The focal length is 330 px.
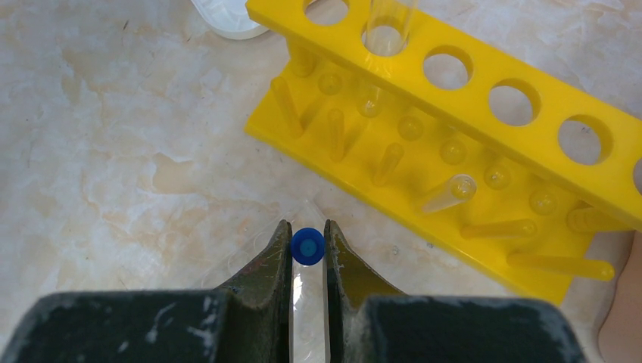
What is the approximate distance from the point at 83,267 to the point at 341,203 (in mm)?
187

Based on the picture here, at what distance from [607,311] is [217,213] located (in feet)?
0.859

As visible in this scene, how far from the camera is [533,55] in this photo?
0.239 m

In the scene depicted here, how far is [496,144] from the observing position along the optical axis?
141 millimetres

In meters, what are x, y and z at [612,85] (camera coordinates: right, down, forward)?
(0.209, -0.070, 0.231)

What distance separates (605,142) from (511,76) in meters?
0.048

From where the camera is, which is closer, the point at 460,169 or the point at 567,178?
the point at 567,178

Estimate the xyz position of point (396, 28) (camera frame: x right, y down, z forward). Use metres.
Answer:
(0.035, -0.073, 0.153)

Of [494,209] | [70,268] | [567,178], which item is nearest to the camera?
[567,178]

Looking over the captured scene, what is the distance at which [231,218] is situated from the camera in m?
0.229

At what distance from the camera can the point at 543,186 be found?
0.682 feet

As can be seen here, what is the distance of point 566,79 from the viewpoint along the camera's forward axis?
0.769 ft

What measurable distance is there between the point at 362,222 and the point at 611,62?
216 millimetres

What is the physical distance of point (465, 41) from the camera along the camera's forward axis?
14.6 centimetres

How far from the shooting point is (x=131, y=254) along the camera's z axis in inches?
8.97

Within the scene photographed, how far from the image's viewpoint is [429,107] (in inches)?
5.68

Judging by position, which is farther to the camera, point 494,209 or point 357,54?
point 494,209

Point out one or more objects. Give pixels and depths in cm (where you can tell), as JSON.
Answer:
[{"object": "yellow tube rack", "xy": [469, 144]}, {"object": "blue cap", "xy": [307, 246], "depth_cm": 11.8}]
